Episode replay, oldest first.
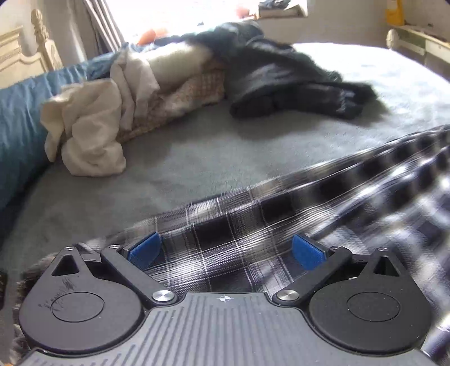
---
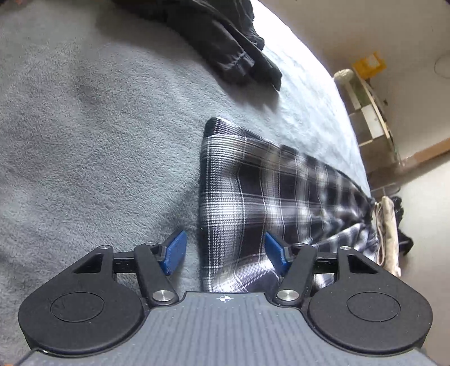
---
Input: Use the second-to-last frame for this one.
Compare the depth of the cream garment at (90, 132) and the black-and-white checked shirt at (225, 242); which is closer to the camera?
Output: the black-and-white checked shirt
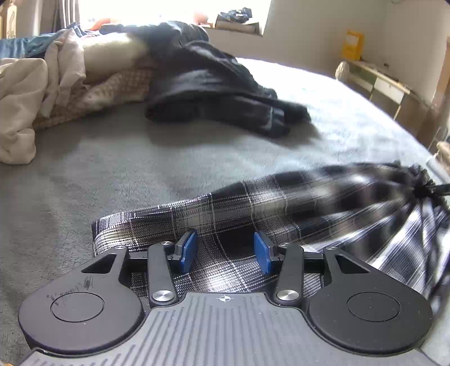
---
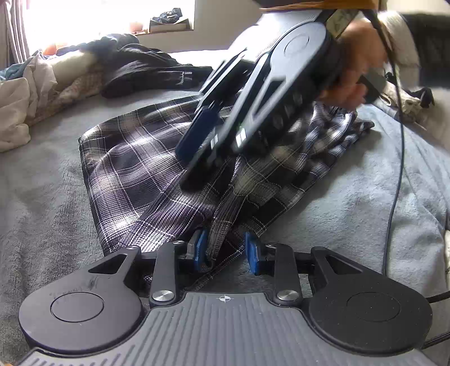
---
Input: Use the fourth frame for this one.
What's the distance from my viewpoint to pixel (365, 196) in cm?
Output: about 20.4 cm
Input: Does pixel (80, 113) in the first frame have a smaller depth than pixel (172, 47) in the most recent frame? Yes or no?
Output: yes
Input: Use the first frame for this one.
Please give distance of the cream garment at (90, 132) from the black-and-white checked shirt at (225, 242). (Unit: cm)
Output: about 31.3 cm
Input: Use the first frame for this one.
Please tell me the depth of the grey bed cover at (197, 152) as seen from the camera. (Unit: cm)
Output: about 28.5 cm
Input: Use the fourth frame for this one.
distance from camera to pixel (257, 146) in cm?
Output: about 10.5 cm
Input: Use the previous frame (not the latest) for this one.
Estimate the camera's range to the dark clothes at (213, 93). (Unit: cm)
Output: about 28.7 cm
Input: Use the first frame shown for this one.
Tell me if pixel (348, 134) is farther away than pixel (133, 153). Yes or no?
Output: no
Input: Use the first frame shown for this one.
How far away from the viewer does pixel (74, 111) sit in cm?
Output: about 33.1 cm
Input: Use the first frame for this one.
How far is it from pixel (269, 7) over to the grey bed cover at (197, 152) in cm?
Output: about 170.0 cm
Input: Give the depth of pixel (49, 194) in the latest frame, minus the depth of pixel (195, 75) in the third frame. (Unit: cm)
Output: -11.4 cm
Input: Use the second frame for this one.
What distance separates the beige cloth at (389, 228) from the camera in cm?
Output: about 43.3 cm
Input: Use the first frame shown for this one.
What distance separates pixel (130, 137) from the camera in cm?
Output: about 36.7 cm
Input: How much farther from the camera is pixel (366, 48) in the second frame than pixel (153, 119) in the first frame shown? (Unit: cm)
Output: 80.1 cm
